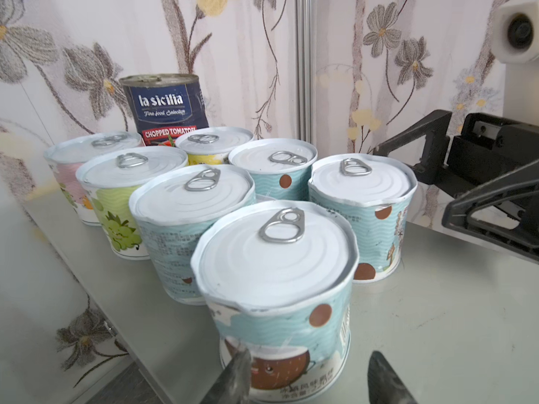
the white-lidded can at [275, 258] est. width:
56 millimetres.
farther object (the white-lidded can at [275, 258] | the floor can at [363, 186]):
The floor can.
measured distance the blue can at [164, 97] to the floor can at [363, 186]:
209 millimetres.
